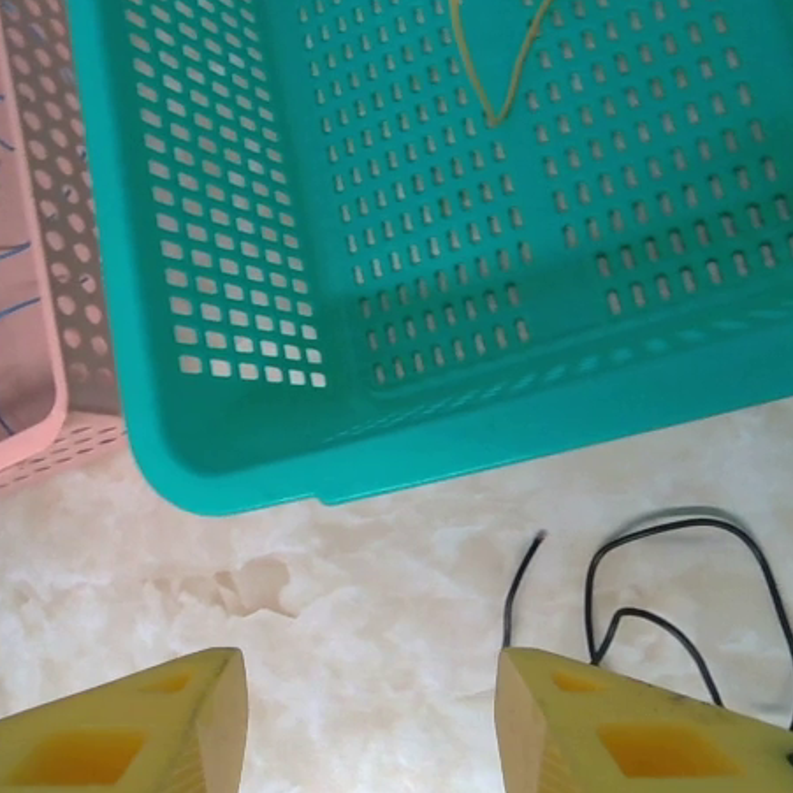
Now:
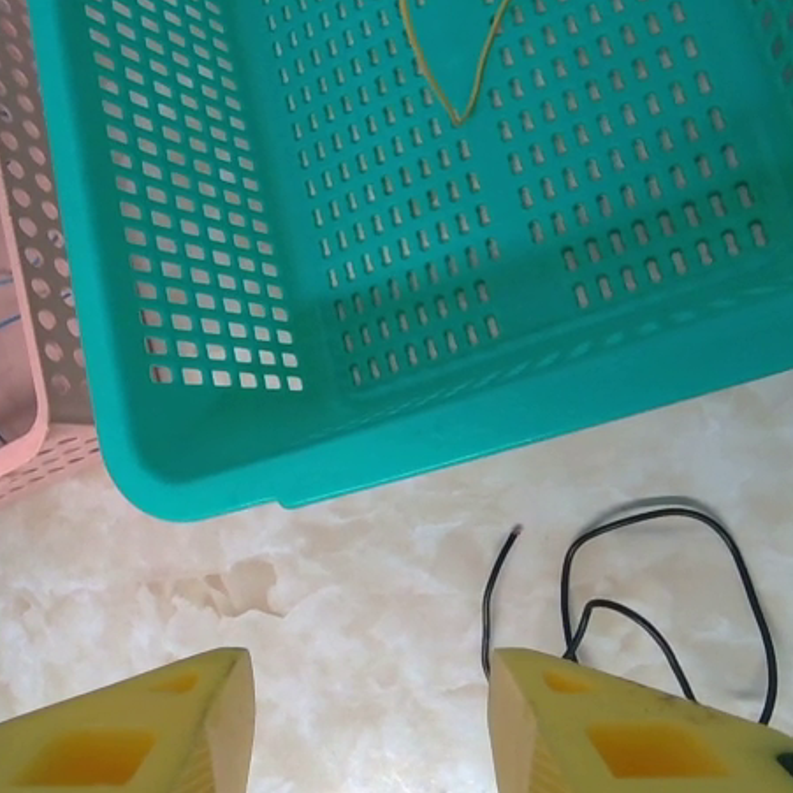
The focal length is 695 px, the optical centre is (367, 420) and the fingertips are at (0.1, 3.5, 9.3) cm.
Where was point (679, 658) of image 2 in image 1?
[711, 671]
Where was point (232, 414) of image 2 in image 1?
[259, 408]
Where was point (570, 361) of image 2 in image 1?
[610, 366]
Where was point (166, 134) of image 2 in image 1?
[197, 121]
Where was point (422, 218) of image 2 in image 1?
[453, 218]
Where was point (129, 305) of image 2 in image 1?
[160, 292]
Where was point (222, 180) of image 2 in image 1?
[251, 170]
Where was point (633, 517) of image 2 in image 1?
[661, 526]
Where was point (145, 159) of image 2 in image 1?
[177, 144]
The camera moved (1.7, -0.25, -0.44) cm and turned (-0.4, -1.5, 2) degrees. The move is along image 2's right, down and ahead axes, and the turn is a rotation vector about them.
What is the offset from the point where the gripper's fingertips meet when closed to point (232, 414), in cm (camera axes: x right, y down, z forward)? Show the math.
Same point in image 1: (259, 408)
Lens distortion: small
Without the rotation = (259, 408) rotated by (0.4, 1.5, -2) degrees = (277, 407)
Parallax in x = 277 - 232 = 45 px
Pixels from centre = 277 - 367 = -90 px
Depth = (focal length · move right - pixels from centre · move ahead) / parallax = (695 · 1.7 - (-90) · (-0.44)) / 45 = (1181.5 - 39.6) / 45 = 1141.9 / 45 = 25.4 cm
Right of the camera = (x - centre x) · depth / focal length = (232 - 367) · 25.4 / 695 = -4.9 cm
Down from the camera = (y - centre y) · depth / focal length = (414 - 420) · 25.4 / 695 = -0.2 cm
From the fingertips = (right, down, depth) - fingertips = (-4.9, -0.2, 25.4) - (0.1, 3.5, 9.3) = (-5.0, -3.7, 16.1) cm
Would closing now pinch that exact spot? no
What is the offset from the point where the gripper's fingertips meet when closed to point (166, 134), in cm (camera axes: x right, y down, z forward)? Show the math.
Same point in image 1: (197, 121)
Lens distortion: small
Without the rotation = (197, 121) rotated by (0.4, 1.5, -2) degrees = (205, 123)
Parallax in x = 205 - 166 = 39 px
Pixels from centre = 205 - 367 = -162 px
Depth = (focal length · move right - pixels from centre · move ahead) / parallax = (695 · 1.7 - (-162) · (-0.44)) / 39 = (1181.5 - 71.28) / 39 = 1110.22 / 39 = 28.5 cm
Right of the camera ≈ -8.4 cm
Down from the camera ≈ -11.9 cm
From the fingertips = (right, down, depth) - fingertips = (-8.4, -11.9, 28.5) - (0.1, 3.5, 9.3) = (-8.5, -15.4, 19.2) cm
Would closing now pinch that exact spot? no
